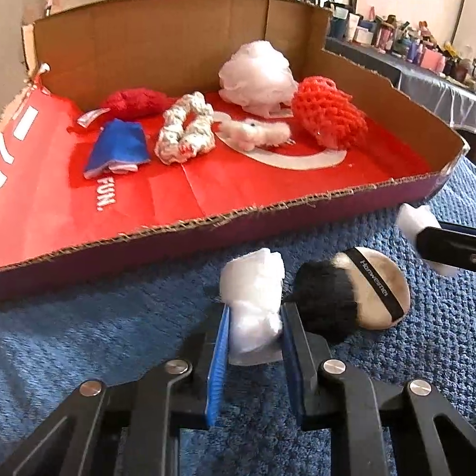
### Which way should I push the black puff to get it farther from the white wad: right or left, from the camera's view?
right

### Suppose the frame gets spun around a half turn. Would the black puff then be to the right or left of the white wad?
left

